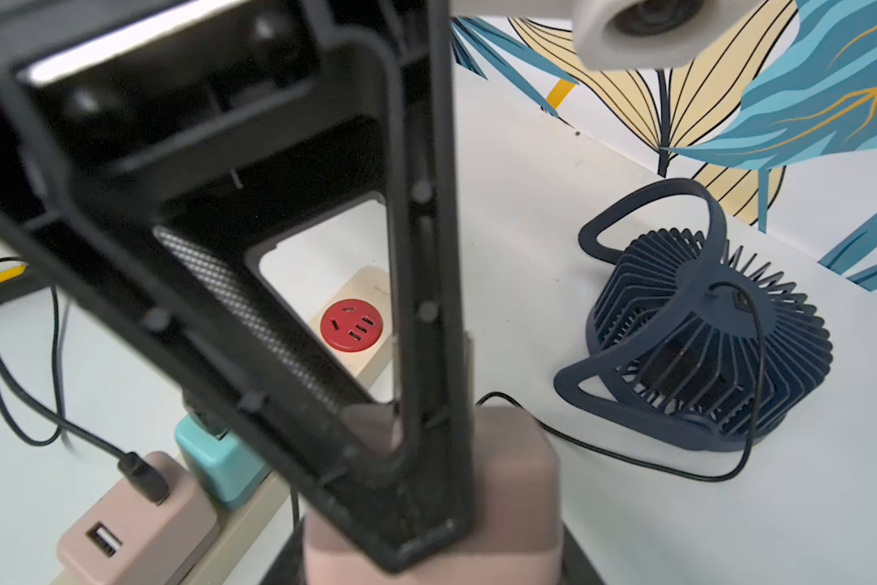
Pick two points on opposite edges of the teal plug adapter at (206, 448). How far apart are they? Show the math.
Real size ≈ 4.3 cm
Edges: (178, 423), (253, 492)
Apparent size = √((253 - 178)² + (492 - 423)²) = 102 px
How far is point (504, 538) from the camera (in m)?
0.071
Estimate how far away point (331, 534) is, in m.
0.073
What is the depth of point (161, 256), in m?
0.059
